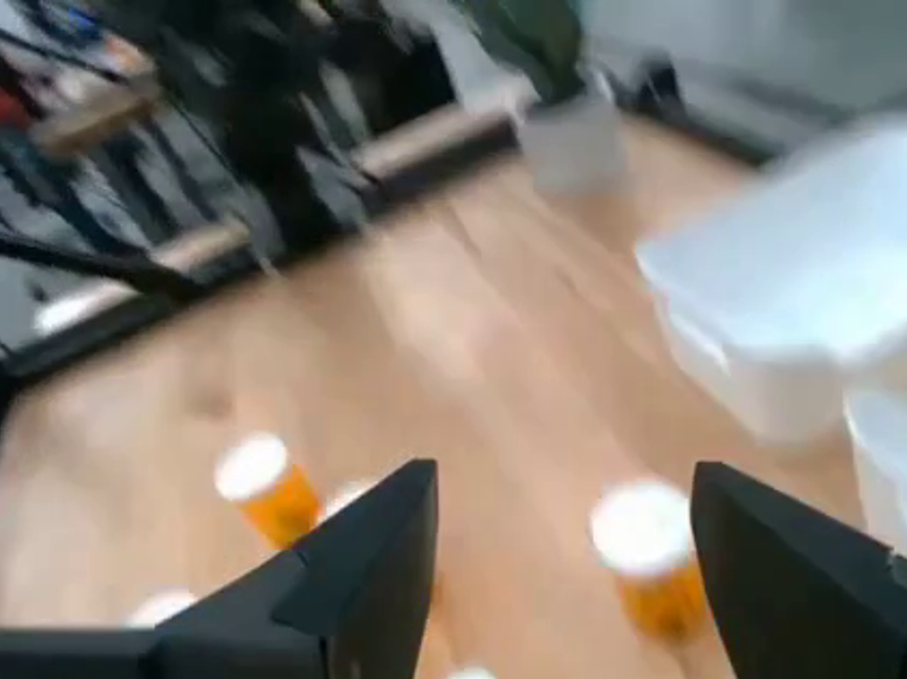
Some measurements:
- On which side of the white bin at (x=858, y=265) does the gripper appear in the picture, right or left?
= left
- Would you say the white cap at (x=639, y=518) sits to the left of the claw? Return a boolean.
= false
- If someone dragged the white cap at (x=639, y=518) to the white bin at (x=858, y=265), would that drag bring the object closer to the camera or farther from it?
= farther
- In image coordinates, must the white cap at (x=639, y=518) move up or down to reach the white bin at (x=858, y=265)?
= up
